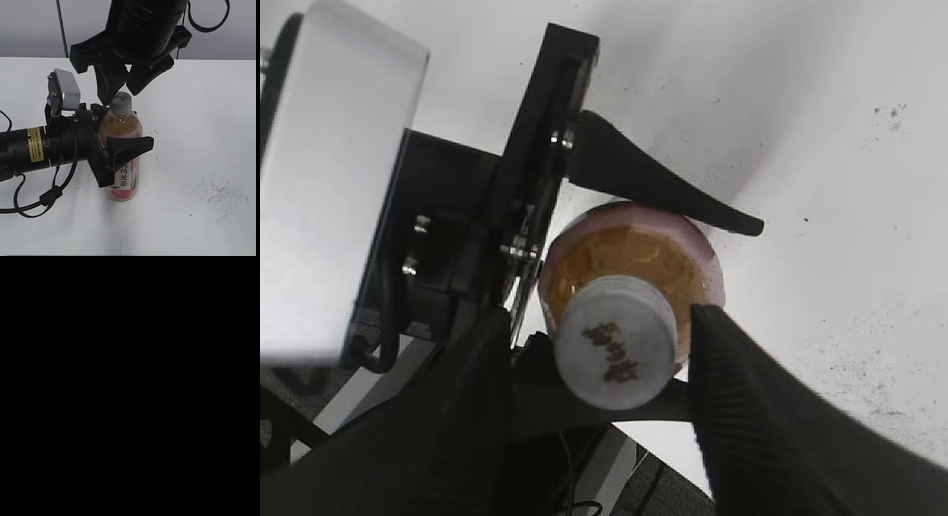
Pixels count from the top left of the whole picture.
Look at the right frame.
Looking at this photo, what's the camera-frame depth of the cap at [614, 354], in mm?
117 mm

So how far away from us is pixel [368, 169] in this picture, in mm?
96 mm

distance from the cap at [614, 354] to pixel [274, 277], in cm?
6.7 cm

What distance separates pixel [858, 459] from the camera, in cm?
6.5 cm

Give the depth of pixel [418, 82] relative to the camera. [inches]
3.9 in

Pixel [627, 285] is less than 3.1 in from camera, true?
No

